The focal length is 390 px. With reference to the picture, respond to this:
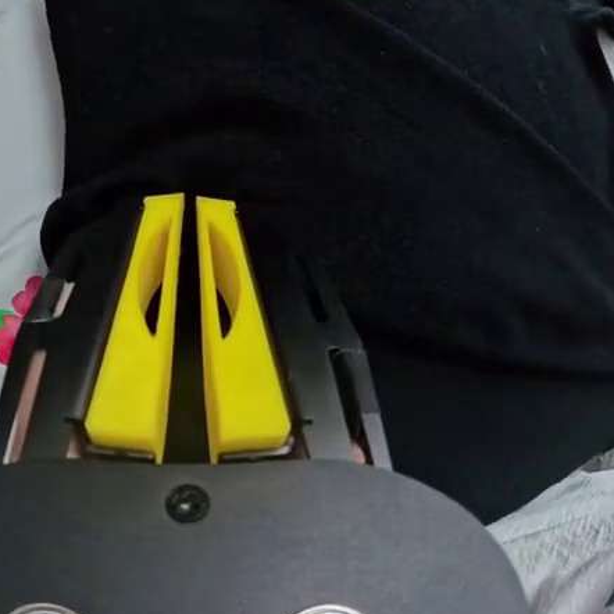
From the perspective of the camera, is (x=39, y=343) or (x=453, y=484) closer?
(x=39, y=343)

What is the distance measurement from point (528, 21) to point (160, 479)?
34.3cm

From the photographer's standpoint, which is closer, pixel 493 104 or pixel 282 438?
pixel 282 438

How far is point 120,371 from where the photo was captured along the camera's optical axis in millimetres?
70

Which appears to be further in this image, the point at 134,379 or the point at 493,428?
the point at 493,428

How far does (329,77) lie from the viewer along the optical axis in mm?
164

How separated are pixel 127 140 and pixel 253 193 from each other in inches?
2.21

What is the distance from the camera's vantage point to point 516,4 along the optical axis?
0.722ft

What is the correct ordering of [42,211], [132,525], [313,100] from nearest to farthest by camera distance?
[132,525] → [42,211] → [313,100]

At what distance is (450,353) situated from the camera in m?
0.205

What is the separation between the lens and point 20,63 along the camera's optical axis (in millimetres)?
117

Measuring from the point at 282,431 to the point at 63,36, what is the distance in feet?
0.560

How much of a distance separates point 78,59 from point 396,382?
20.8 cm

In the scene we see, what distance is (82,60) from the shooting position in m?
0.118

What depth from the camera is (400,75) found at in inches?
7.10

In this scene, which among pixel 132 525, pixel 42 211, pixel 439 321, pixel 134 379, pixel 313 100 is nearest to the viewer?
pixel 132 525

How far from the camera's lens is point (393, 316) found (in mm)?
185

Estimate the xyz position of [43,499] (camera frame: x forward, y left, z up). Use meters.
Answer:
(0.047, 0.035, -0.031)

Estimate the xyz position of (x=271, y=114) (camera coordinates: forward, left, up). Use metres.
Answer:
(0.153, 0.013, 0.081)

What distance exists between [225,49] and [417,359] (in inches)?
6.77

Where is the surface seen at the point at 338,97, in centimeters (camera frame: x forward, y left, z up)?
(16.6, -1.9, 9.5)

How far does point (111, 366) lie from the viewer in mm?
70

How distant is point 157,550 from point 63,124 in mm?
161
